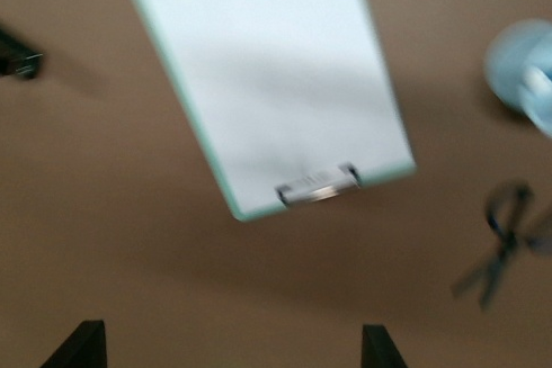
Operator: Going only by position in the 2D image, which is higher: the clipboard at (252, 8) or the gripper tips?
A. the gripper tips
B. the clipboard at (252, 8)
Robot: B
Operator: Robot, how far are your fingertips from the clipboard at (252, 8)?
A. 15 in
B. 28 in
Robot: A
